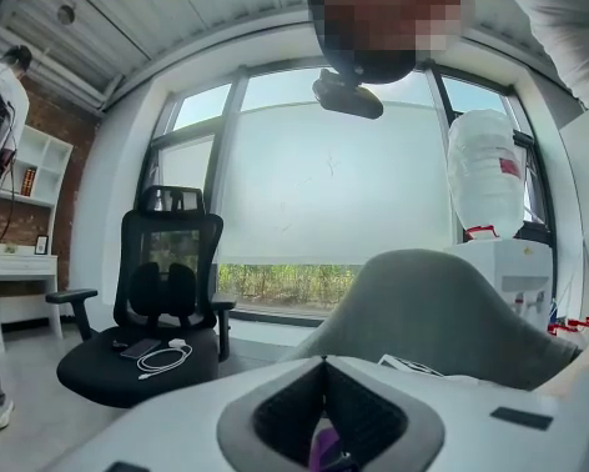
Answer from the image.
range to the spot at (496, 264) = 320 mm
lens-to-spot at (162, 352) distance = 499 mm
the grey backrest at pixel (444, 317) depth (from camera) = 273 mm
